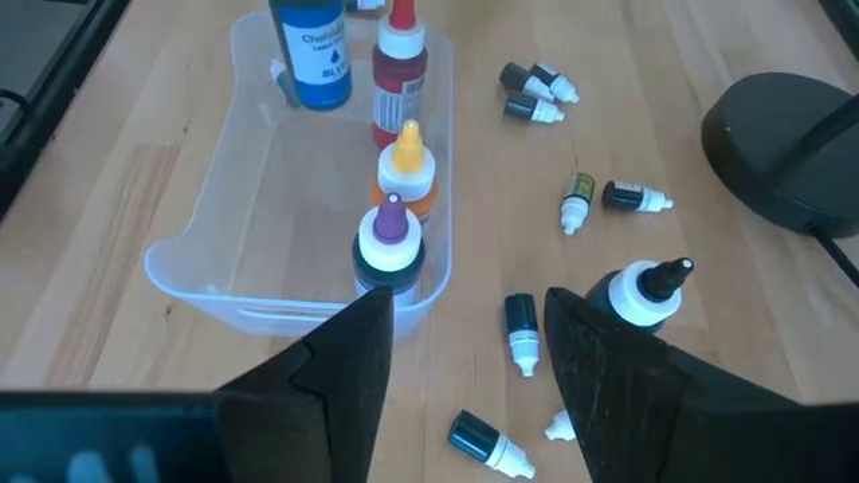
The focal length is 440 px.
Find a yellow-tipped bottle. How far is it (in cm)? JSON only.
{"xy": [407, 160], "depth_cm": 19.8}
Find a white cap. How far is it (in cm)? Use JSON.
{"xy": [524, 337], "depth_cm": 25.7}
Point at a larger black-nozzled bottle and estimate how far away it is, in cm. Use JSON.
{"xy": [636, 293], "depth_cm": 19.1}
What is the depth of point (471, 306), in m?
0.280
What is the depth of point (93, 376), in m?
0.241
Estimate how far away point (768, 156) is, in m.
0.329
